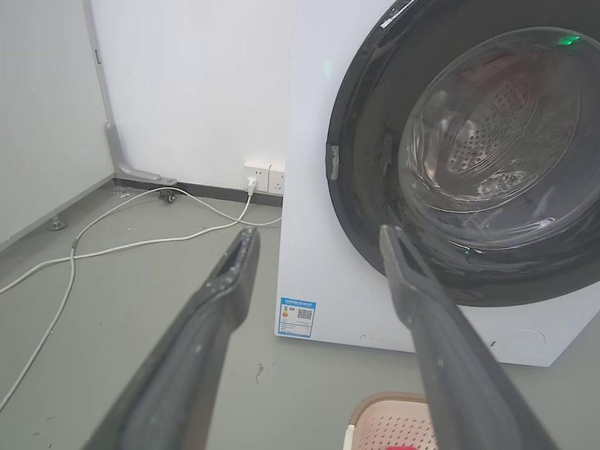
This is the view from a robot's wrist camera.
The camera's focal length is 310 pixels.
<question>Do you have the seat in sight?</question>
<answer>No.</answer>
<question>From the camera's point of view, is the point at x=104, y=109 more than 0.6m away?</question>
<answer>Yes.</answer>
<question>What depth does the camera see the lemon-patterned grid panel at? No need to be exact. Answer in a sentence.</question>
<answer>I don't see a lemon-patterned grid panel.</answer>
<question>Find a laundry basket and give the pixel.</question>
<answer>x=389, y=419</answer>
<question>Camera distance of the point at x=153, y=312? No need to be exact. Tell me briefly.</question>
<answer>Around 0.79m.</answer>
